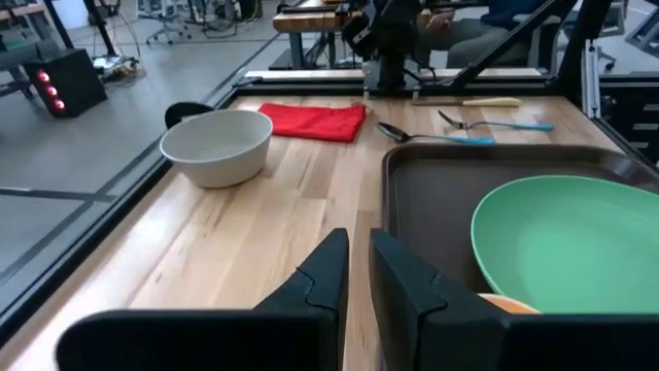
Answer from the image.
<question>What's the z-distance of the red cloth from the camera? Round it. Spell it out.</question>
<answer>sixty-six centimetres</answer>
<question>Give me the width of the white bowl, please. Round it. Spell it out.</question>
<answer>sixteen centimetres</answer>
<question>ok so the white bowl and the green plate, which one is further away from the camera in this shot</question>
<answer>the white bowl</answer>
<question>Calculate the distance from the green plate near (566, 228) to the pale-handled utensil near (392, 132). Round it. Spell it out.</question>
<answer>thirty-one centimetres</answer>
